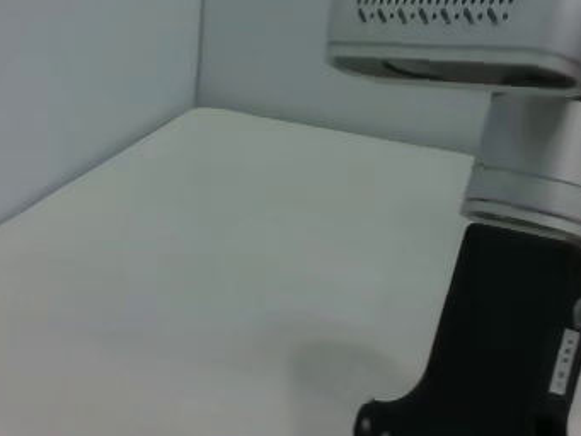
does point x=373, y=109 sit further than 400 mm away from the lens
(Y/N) Y
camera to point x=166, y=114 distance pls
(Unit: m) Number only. 0.942
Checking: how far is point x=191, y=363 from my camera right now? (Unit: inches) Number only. 22.4
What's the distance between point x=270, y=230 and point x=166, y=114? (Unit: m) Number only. 0.245
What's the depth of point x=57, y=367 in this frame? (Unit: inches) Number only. 21.8
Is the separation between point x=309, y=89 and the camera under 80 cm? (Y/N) N
